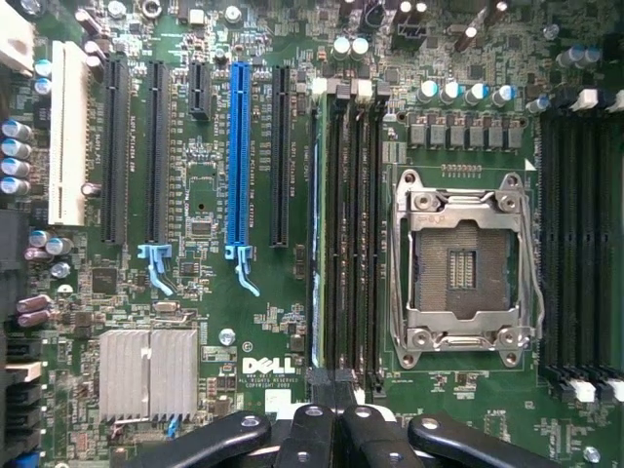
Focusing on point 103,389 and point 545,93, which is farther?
point 545,93

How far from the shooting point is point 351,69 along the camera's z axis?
0.203m

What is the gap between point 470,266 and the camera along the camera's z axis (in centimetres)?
20.3

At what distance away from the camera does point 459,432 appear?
8.8 cm

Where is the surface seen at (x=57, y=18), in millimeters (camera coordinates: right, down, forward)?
(-129, -112, 193)

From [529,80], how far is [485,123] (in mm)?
35

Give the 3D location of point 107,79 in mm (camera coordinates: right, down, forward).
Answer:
(-100, -78, 187)

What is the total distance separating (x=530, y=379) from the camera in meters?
0.206

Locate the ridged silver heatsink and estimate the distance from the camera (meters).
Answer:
(148, 373), 0.188 meters

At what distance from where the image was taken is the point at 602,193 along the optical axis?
20.8cm

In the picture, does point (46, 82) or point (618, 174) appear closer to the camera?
point (46, 82)

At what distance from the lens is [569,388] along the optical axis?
0.192 metres

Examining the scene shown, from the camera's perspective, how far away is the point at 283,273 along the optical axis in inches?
7.84

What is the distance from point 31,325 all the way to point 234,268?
0.100m

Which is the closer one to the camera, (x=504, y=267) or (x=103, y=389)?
(x=103, y=389)

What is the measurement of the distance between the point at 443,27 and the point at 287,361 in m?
0.197

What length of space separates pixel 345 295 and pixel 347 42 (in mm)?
129

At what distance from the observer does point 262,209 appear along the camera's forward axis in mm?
199
